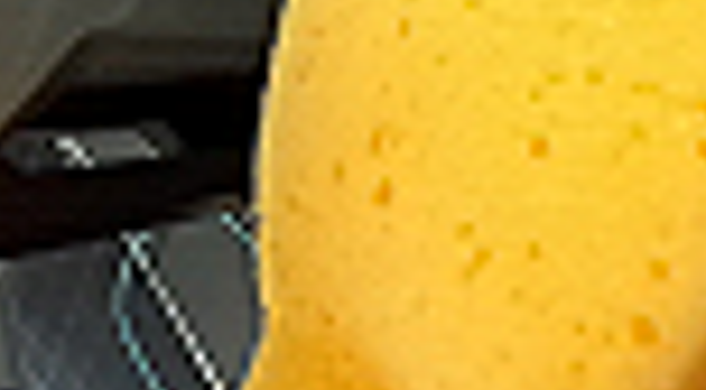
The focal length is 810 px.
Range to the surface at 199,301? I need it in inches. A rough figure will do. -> 22 inches from the camera.
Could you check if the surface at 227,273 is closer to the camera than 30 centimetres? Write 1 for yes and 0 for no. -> 0
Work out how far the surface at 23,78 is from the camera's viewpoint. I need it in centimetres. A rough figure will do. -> Approximately 19 centimetres.
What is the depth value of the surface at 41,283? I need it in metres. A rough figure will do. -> It's about 1.12 metres away.
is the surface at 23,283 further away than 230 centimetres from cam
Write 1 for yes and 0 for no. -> 0
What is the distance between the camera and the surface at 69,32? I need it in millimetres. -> Maybe 197 millimetres.
